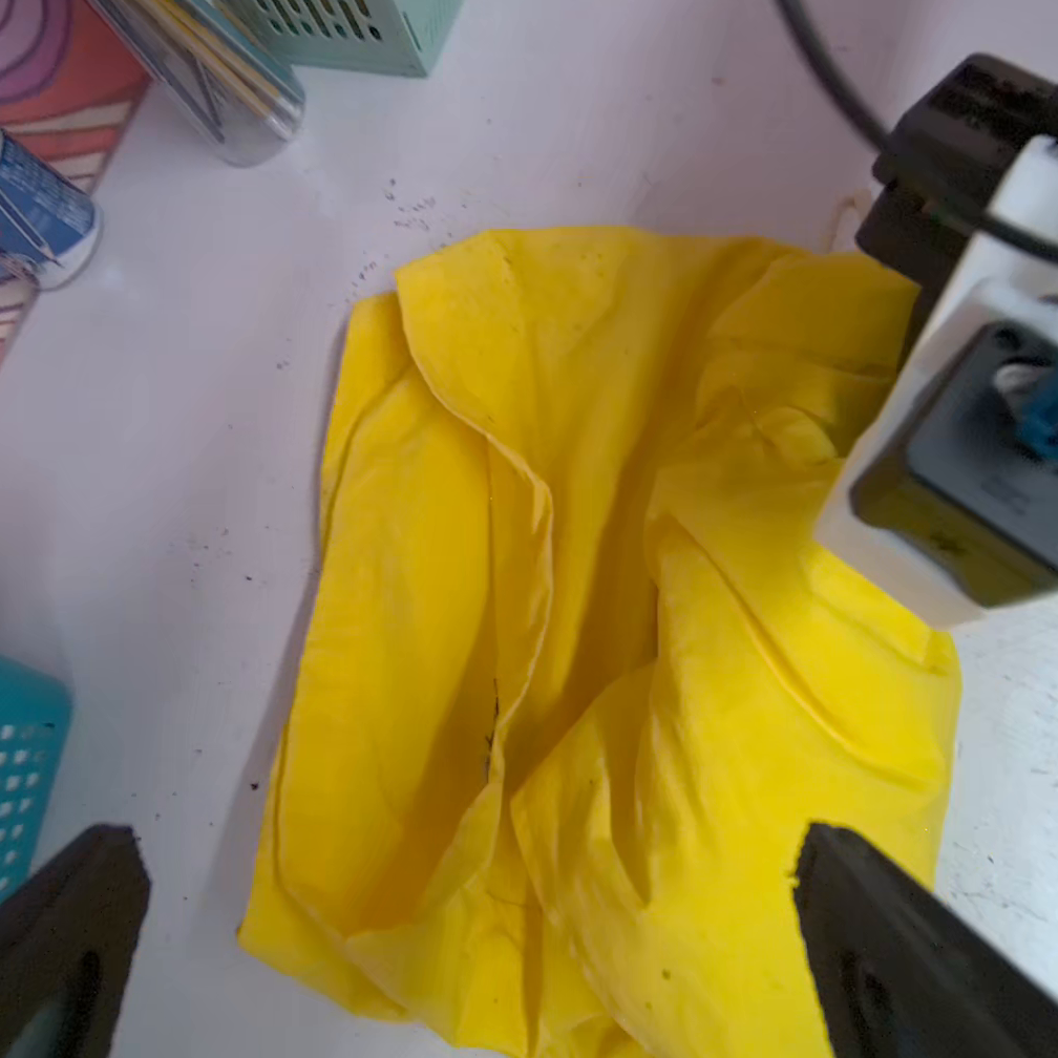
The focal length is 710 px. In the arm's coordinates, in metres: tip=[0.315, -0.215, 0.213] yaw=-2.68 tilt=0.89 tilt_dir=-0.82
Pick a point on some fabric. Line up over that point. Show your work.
Fabric: pixel (589, 792)
Going straight down, the gripper lands at: (608, 811)
Gap right in the picture ≈ -0.006 m
Gap up in the picture ≈ 0.004 m
Picture right, in the arm's axes = (cos(yaw), sin(yaw)) = (cos(-2.68), sin(-2.68)) = (-0.895, -0.445)
Picture up, in the arm's axes = (-sin(yaw), cos(yaw)) = (0.445, -0.895)
Move = gap right × picture right + gap up × picture up = -0.006 × (-0.895, -0.445) + 0.004 × (0.445, -0.895) = (0.007, -0.001) m
Goal = tip + move = (0.315, -0.215) + (0.007, -0.001) = (0.322, -0.216) m
Length of the move = √(0.007² + (-0.001)²) = 0.007 m
Lined up before moving (within 0.02 m)? 0.007 < 0.02, so yes
